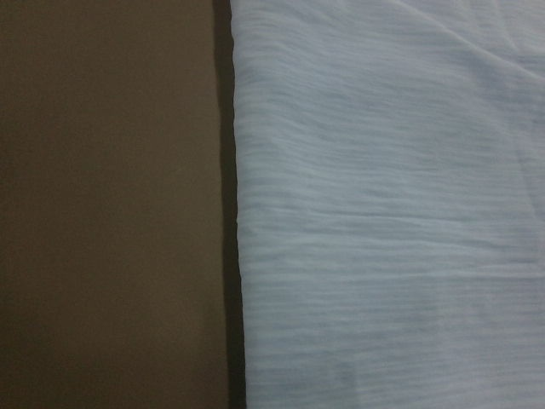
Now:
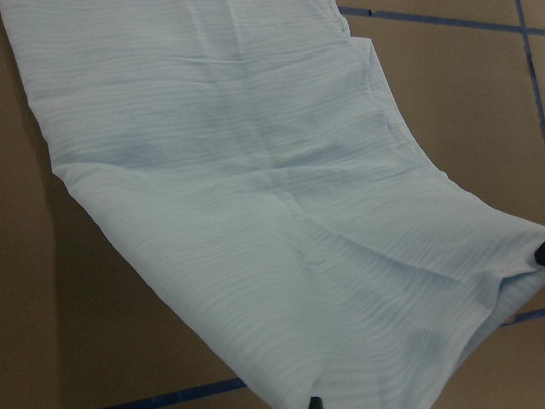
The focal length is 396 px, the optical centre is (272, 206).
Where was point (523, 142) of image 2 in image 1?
out of view
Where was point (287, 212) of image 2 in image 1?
out of view
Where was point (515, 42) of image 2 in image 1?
out of view
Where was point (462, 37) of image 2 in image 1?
out of view
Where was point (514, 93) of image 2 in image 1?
out of view
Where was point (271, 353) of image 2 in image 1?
out of view
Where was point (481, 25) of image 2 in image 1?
out of view
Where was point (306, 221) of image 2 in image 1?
out of view
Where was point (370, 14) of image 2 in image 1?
out of view
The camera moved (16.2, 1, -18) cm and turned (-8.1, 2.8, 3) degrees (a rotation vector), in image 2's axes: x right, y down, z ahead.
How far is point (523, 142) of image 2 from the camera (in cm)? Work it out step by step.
In image 1: out of view, so can't triangulate
Depth by eye: about 53.9 cm
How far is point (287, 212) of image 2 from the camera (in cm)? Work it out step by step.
In image 1: out of view, so can't triangulate
Depth by eye: about 35.4 cm
